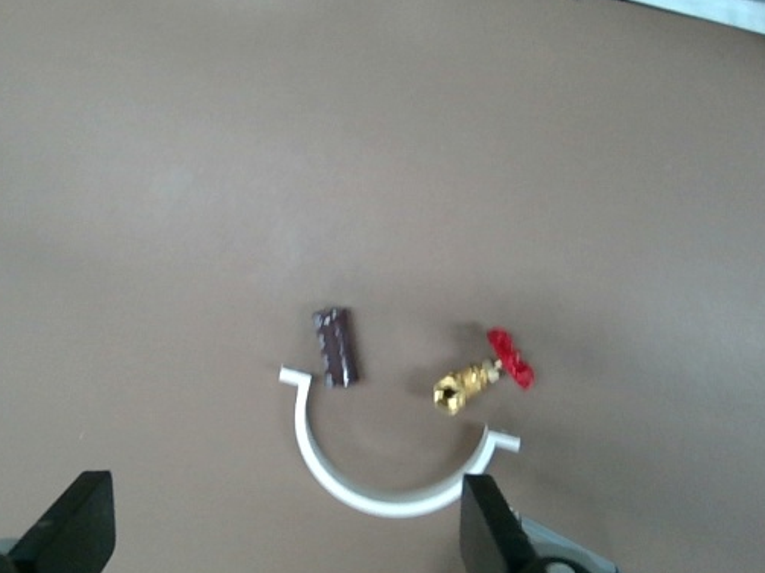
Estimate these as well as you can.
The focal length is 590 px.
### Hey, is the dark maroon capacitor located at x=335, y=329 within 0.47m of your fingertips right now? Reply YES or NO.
YES.

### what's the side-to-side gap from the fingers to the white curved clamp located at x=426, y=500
I need to move sideways to line up with the white curved clamp located at x=426, y=500, and the move is 0.092m right.

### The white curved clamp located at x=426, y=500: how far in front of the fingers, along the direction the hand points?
Looking down the gripper's axis, the fingertips are behind the white curved clamp located at x=426, y=500 by 0.299m.

